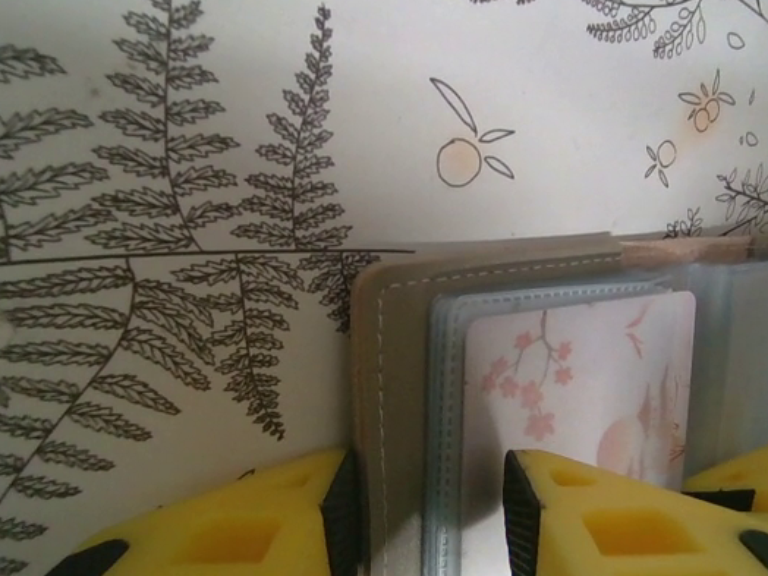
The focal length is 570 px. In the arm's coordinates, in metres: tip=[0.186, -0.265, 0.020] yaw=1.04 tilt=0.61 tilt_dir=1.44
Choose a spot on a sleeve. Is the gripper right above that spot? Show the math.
Sleeve: at (579, 368)
Spot straight below the gripper: (433, 475)
Gap right in the picture ≈ 0.030 m
Gap up in the picture ≈ 0.013 m
Picture right, in the arm's axes = (cos(yaw), sin(yaw)) = (cos(1.04), sin(1.04)) = (0.506, 0.862)
Picture up, in the arm's axes = (-sin(yaw), cos(yaw)) = (-0.862, 0.506)
Move = gap right × picture right + gap up × picture up = 0.030 × (0.506, 0.862) + 0.013 × (-0.862, 0.506) = (0.004, 0.032) m
New position = tip + move = (0.186, -0.265) + (0.004, 0.032) = (0.190, -0.233) m
Distance to move = √(0.004² + 0.032²) = 0.032 m
Lined up (within 0.02 m)? 0.032 ≥ 0.02, so no
